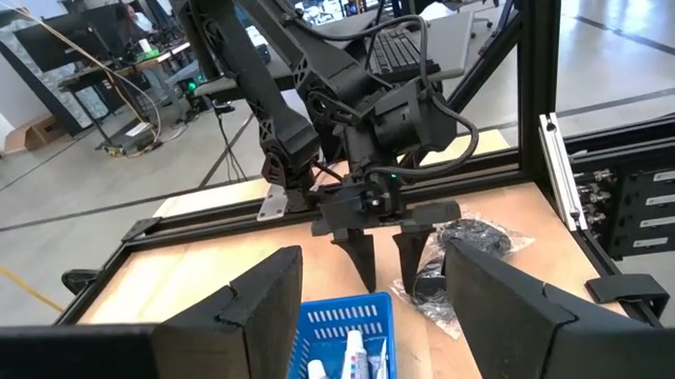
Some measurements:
The depth of the bag at (477, 234) is 0.4 meters.
Depth-wise, of the tubes at (353, 353) and pixel (26, 131), the nearer is the tubes at (353, 353).
From the viewpoint of this photo, pixel (256, 147) is 3.1 meters away.
